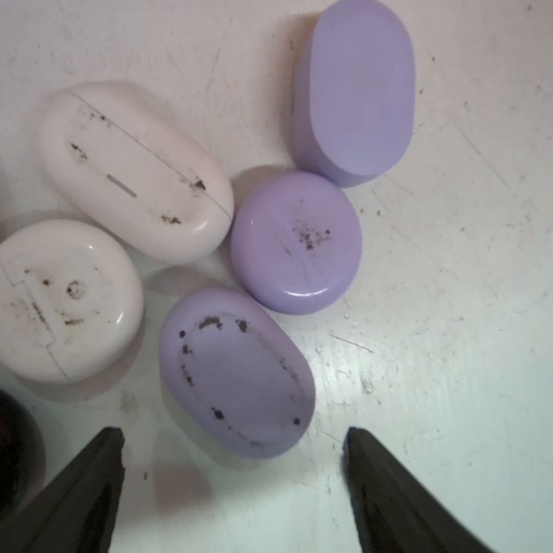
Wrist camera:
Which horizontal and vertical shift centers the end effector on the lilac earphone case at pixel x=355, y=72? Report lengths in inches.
1.8 inches to the right and 3.9 inches up
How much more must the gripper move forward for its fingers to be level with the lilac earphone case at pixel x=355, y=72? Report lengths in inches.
roughly 2.8 inches
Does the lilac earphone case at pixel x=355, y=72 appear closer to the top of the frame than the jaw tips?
yes
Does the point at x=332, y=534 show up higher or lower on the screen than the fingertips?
lower
